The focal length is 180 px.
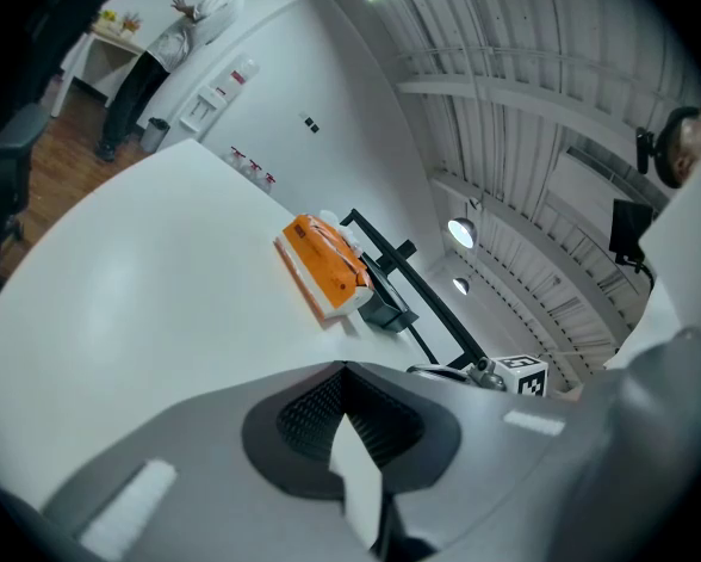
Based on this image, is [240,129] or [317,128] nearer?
[240,129]

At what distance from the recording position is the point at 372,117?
2.003 m

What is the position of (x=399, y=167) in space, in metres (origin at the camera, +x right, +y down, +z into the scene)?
(0.868, -1.944, 2.730)

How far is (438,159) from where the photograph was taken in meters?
2.827

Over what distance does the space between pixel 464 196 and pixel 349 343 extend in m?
3.443

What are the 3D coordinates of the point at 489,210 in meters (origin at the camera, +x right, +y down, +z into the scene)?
(2.225, -1.098, 2.363)

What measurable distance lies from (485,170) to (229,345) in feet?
11.012

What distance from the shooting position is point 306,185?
239.8 cm

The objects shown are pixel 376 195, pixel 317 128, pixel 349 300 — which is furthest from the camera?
pixel 376 195

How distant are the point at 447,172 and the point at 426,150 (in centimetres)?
63.5

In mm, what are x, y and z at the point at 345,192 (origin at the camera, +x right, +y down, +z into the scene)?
(-80, -1442, 2743)

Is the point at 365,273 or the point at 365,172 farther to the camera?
the point at 365,172

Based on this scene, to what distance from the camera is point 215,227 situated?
0.555ft

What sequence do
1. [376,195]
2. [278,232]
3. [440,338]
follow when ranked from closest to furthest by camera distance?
[278,232]
[376,195]
[440,338]

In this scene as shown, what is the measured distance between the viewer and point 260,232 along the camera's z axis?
258 millimetres

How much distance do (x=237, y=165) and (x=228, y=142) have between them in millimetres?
329

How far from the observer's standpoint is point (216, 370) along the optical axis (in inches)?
3.46

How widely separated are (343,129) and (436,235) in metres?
3.729

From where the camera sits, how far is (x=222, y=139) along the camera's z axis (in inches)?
56.35

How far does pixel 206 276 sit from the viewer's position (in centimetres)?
12.4

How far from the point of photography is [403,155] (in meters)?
2.587

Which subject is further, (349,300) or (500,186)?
(500,186)

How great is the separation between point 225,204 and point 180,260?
0.154 metres
